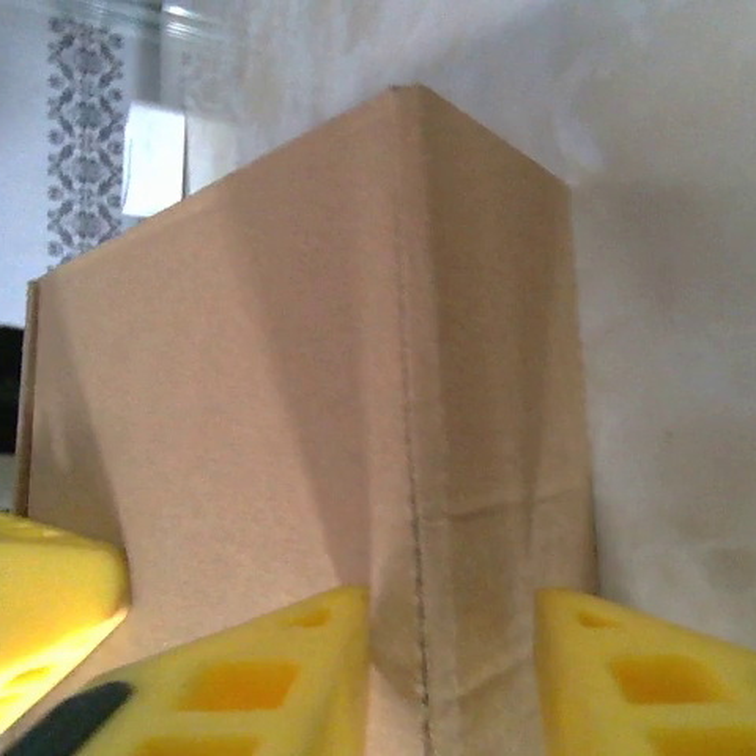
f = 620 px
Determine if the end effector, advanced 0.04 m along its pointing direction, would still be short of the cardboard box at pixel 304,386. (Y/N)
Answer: N
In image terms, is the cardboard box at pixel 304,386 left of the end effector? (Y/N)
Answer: Y
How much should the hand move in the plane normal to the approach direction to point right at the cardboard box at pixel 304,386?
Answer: left by 0.025 m, then up by 0.027 m
